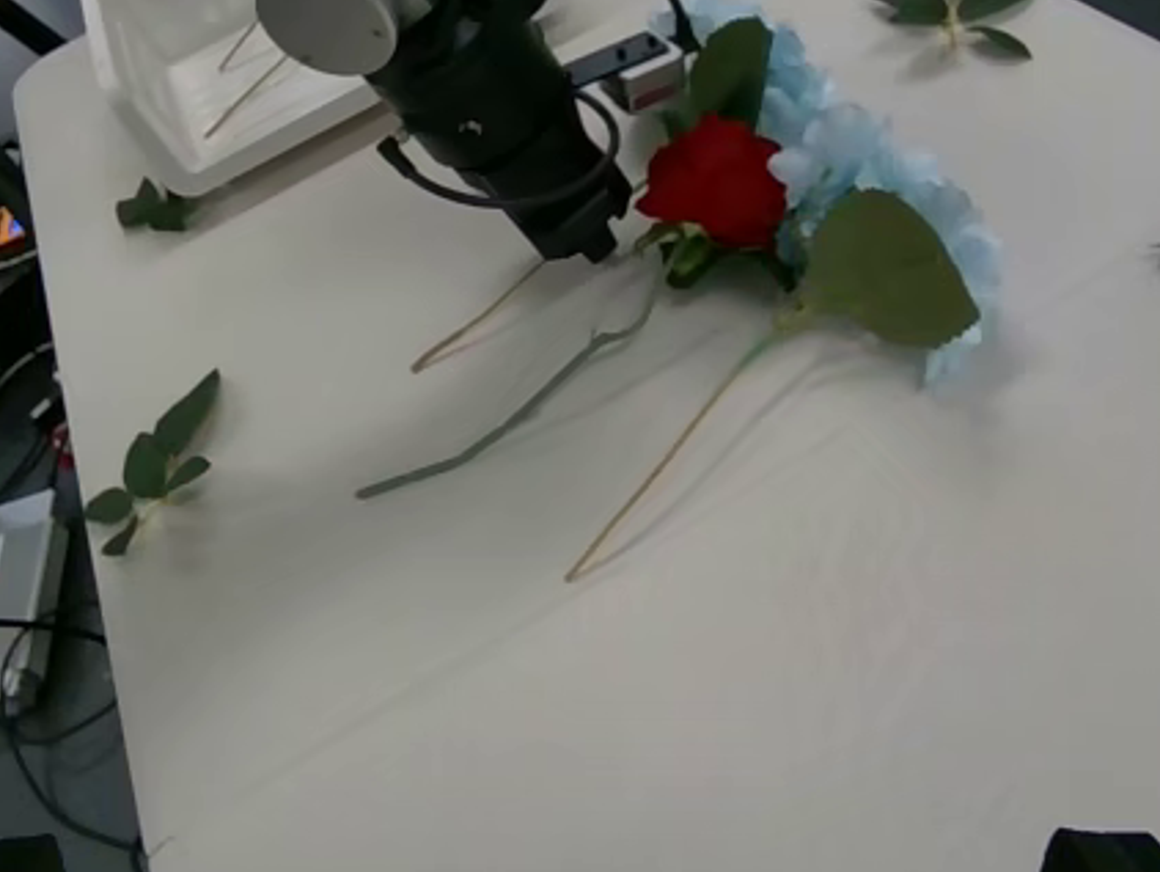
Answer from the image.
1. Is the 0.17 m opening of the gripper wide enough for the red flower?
yes
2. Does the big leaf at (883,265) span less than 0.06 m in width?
no
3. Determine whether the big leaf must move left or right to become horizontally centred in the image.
left
